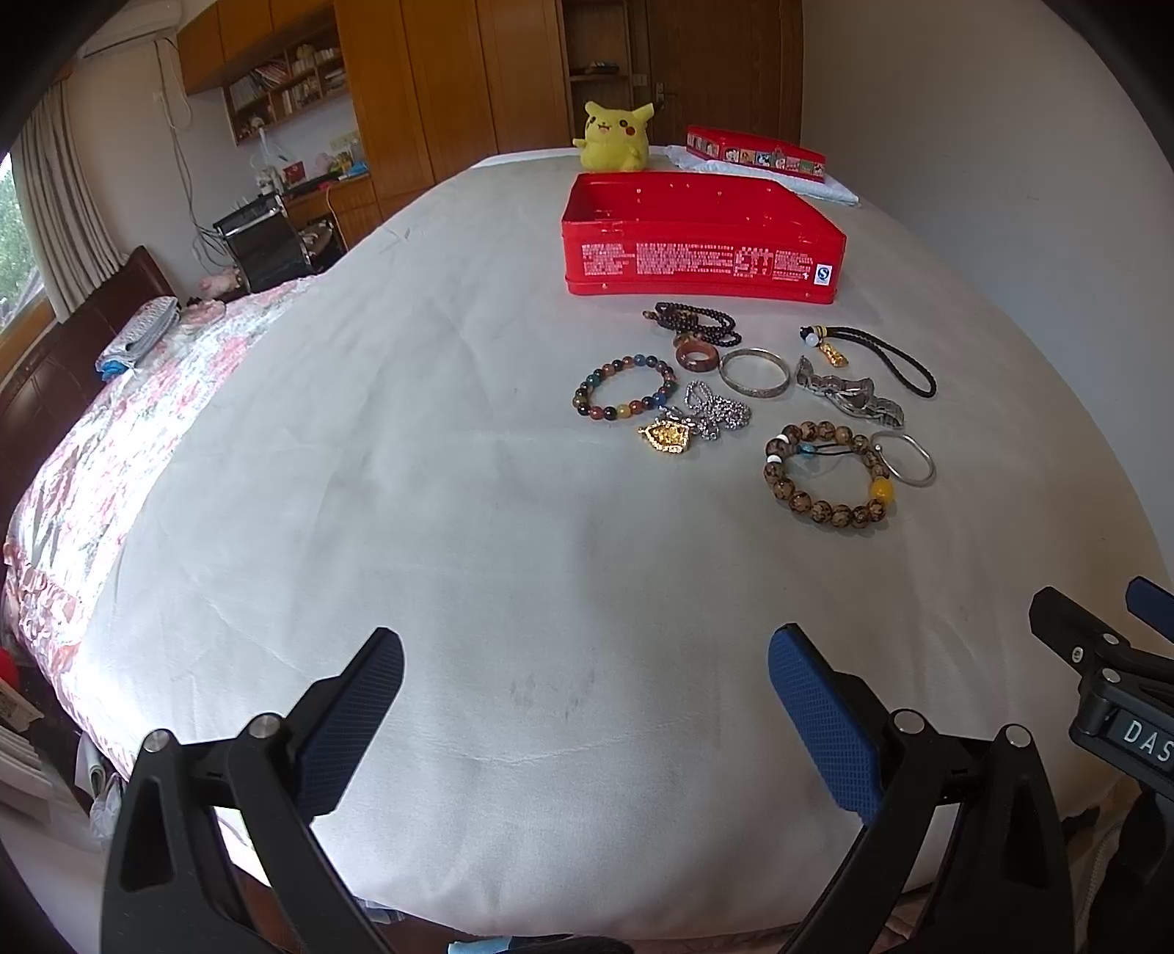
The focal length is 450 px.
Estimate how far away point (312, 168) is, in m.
2.03
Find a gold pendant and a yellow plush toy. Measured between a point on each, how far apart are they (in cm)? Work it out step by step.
Gold pendant: pixel (666, 435), depth ~ 24.2 cm
Yellow plush toy: pixel (613, 144), depth ~ 62.2 cm
Difference across the image ~ 60.2 cm
Depth difference = 62.2 - 24.2 = 38.0 cm
Straight-line distance = sqrt(difference across the image**2 + depth difference**2) = sqrt(60.2**2 + 38.0**2) = 71.2 cm
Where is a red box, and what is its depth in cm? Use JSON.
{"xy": [662, 233], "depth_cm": 30.8}
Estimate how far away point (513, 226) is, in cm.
50.1
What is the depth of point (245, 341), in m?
1.15
